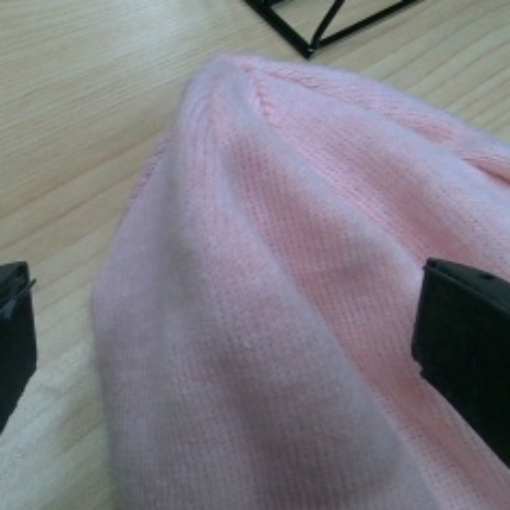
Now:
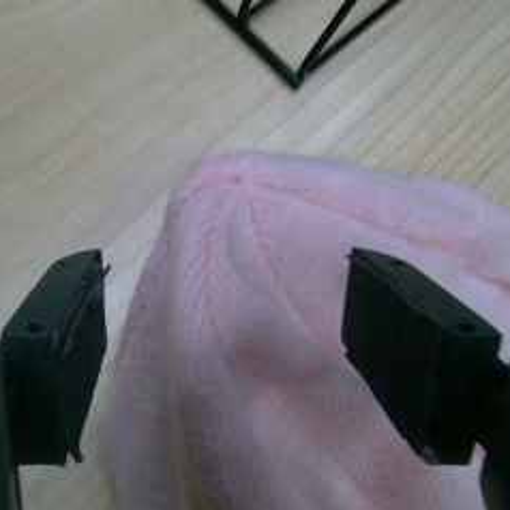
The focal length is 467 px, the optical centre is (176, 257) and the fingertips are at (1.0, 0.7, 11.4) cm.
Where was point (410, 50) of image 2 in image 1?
[411, 44]
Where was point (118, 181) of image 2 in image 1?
[142, 106]
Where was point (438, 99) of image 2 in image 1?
[436, 81]
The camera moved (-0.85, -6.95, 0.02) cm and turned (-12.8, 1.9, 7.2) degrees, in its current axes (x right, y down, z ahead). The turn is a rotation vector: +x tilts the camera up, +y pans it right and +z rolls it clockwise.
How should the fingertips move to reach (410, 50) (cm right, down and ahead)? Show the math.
Same point in image 1: (411, 44)
Lens distortion: small
Corrected for the turn = (411, 44) rotated by (12.8, -1.9, -7.2) degrees = (386, -126)
Disparity in y = -126 - 50 = -176 px
Pixels from centre = -126 - 257 = -383 px
Depth = (focal length * move down - pixels from centre * move ahead) / disparity = (467 * (-6.95) - (-383) * 0.02) / (-176) = (-3245.65 - (-7.66)) / (-176) = -3237.99 / (-176) = 18.4 cm
Right of the camera: about 9.3 cm
Down from the camera: about -8.3 cm
Offset = (right, down, depth) - fingertips = (9.3, -8.3, 18.4) - (1.0, 0.7, 11.4) = (8.3, -9.0, 7.0) cm
If I closed now, would that point be between the fingertips? no
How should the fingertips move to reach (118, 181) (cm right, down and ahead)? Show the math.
Same point in image 1: (142, 106)
Lens distortion: small
Corrected for the turn = (142, 106) rotated by (12.8, -1.9, -7.2) degrees = (94, -14)
Disparity in y = -14 - 181 = -195 px
Pixels from centre = -14 - 257 = -271 px
Depth = (focal length * move down - pixels from centre * move ahead) / disparity = (467 * (-6.95) - (-271) * 0.02) / (-195) = (-3245.65 - (-5.42)) / (-195) = -3240.23 / (-195) = 16.6 cm
Right of the camera = (x - centre x) * depth / focal length = (118 - 176) * 16.6 / 467 = -2.1 cm
Down from the camera = (y - centre y) * depth / focal length = (181 - 257) * 16.6 / 467 = -2.7 cm
Offset = (right, down, depth) - fingertips = (-2.1, -2.7, 16.6) - (1.0, 0.7, 11.4) = (-3.1, -3.4, 5.2) cm
If I closed now, would that point be between the fingertips? no
